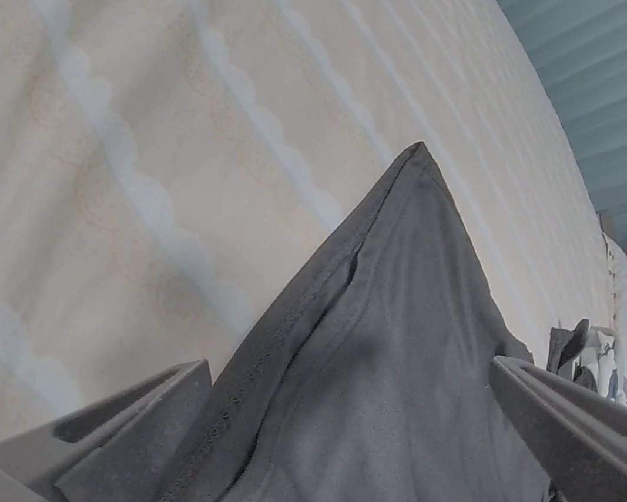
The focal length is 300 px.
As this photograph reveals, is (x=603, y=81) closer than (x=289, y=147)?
No

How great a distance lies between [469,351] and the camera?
0.751ft

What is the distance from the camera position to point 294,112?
0.566 feet

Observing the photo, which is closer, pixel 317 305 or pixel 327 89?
pixel 317 305

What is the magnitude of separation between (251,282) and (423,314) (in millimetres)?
124

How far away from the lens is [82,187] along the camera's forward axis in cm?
10.5

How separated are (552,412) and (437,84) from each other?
1.073 ft

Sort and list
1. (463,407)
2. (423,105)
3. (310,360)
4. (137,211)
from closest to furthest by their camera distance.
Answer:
(137,211)
(310,360)
(463,407)
(423,105)

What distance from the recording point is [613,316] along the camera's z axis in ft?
2.425

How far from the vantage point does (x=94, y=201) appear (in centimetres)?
10.9

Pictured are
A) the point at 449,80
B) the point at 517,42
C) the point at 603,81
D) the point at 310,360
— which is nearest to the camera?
the point at 310,360

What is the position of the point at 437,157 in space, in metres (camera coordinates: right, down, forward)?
(0.112, -0.084, 0.254)

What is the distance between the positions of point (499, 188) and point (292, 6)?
30.4 centimetres

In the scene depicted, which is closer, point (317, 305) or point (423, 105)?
point (317, 305)

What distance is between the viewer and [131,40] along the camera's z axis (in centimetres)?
11.8

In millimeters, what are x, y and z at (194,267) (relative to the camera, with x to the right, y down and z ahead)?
(-52, 8, 131)

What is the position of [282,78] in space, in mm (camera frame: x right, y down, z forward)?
(-21, -106, 170)

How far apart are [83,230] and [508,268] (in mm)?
371

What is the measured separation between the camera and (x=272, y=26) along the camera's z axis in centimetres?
17.0

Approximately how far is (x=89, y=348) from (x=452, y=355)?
0.745 feet

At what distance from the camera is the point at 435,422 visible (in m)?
0.197

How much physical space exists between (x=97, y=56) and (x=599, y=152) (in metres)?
1.716

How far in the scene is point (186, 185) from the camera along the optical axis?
133mm
